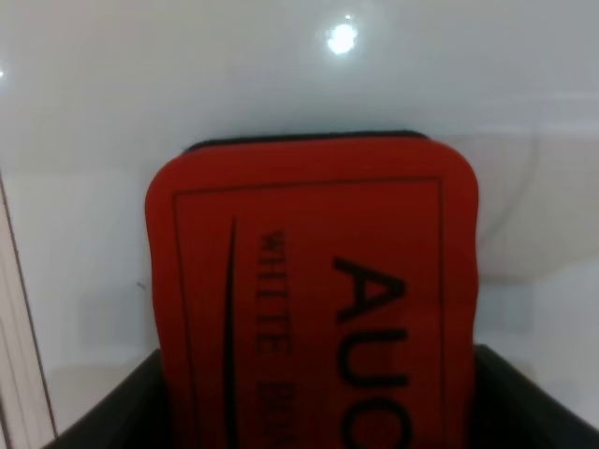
depth at pixel 36,16 (centimetres) = 11
depth margin pixel 28,258 over pixel 265,314 (centimetres) = 3
distance from camera to pixel 535,319 (centimetres) = 13
sensor-to-pixel 139,36 distance (centimetres) = 11
the eraser at pixel 314,282 depth (centimetres) = 9
measured depth of pixel 56,136 (centimetres) = 12
